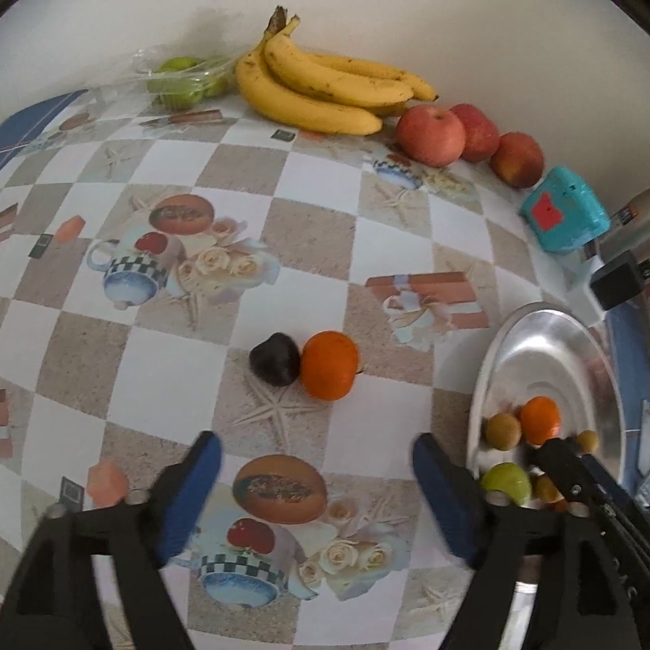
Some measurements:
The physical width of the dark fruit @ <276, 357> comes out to 1.0in.
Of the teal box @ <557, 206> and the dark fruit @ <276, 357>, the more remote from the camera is the teal box.
